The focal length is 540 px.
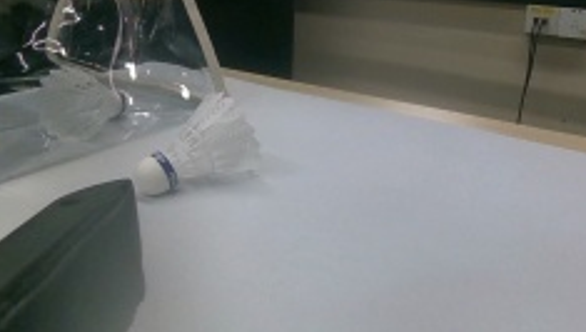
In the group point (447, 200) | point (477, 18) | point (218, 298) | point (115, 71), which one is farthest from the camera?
point (477, 18)

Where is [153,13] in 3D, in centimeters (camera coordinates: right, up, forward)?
(-11.9, 13.1, 47.9)

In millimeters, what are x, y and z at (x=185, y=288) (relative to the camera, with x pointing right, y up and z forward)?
(-52, -60, 274)

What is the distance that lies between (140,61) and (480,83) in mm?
1191

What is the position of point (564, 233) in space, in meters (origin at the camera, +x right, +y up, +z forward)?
(0.161, -0.040, 0.306)

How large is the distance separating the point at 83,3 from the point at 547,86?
1.251 metres

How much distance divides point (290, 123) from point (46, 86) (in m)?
0.197

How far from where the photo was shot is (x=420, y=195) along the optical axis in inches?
13.99

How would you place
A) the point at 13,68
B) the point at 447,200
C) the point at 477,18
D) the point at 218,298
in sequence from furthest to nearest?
the point at 477,18 > the point at 13,68 > the point at 447,200 > the point at 218,298

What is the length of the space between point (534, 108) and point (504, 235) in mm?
1238

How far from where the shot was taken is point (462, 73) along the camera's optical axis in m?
1.486

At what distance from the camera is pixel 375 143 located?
0.448 m

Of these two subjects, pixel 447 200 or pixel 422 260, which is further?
pixel 447 200

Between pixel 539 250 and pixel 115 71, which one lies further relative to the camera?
pixel 115 71

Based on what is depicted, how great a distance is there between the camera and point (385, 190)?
36.5 cm

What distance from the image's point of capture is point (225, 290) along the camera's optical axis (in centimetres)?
26.9

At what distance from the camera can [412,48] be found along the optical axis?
1.552 metres

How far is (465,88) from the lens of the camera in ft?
4.910

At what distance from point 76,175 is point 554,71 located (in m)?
1.280

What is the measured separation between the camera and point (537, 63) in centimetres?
136.2

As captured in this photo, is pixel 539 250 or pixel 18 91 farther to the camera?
pixel 18 91

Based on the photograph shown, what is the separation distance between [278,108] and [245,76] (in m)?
0.170

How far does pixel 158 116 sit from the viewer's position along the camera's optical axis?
49.8 cm
